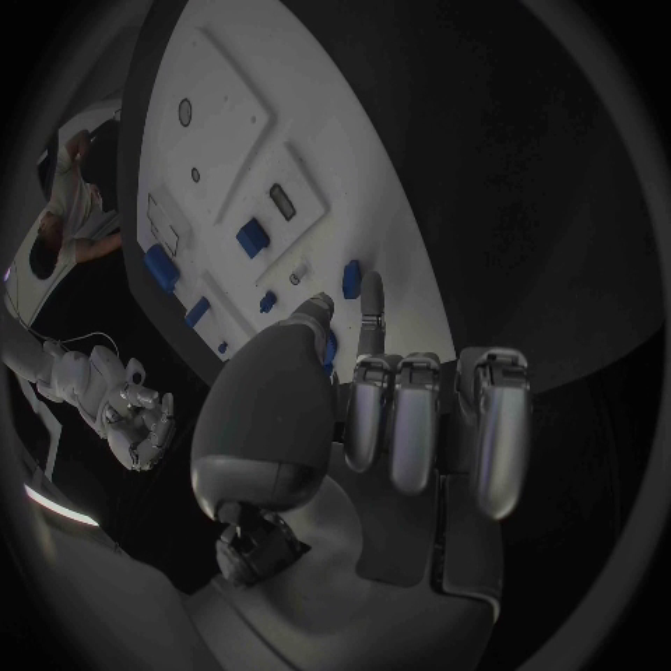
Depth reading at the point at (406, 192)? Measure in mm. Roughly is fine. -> Around 112 millimeters.
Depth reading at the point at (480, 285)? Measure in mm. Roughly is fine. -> Around 129 millimeters.
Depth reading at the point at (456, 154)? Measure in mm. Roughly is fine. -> Around 85 millimeters.
